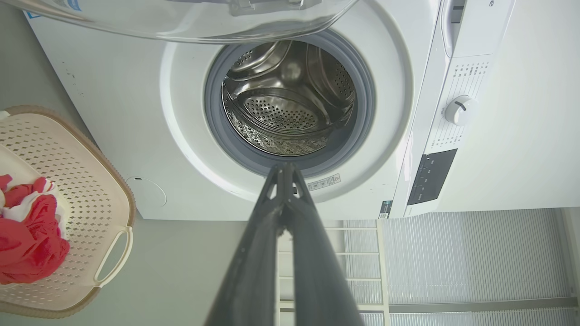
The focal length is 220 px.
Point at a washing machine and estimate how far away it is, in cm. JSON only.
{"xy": [263, 101], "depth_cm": 84.0}
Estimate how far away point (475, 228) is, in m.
1.918
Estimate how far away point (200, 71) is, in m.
0.426
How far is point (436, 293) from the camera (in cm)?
193.4
